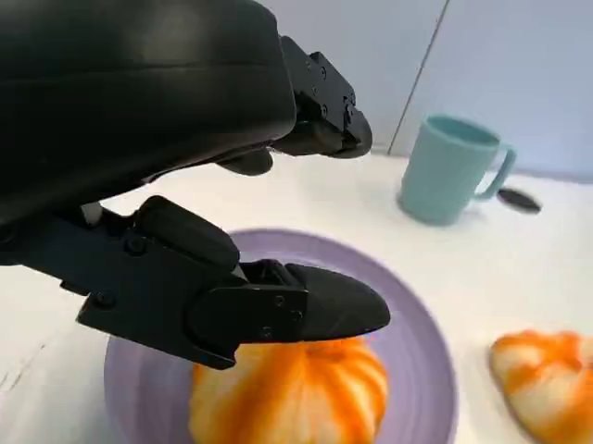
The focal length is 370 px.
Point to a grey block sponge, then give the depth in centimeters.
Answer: grey block sponge not visible
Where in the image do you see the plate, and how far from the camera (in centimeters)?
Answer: column 423, row 342, 23.9 cm
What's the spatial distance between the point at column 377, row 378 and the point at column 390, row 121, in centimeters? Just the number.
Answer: 36.1
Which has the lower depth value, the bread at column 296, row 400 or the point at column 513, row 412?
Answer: bread at column 296, row 400
